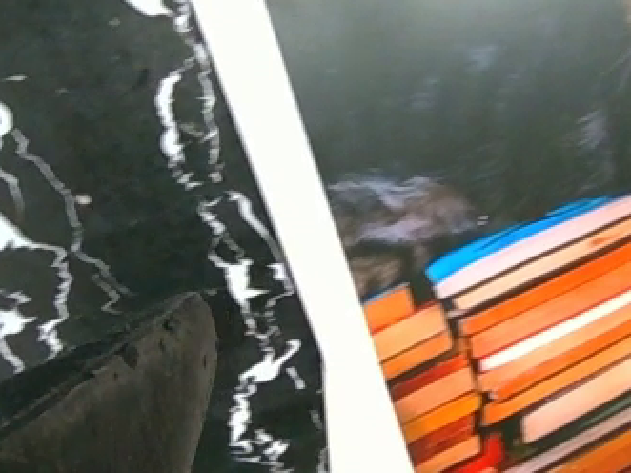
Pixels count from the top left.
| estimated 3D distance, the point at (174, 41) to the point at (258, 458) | 16 centimeters |
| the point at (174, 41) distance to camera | 22 centimeters |
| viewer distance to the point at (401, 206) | 26 centimeters |
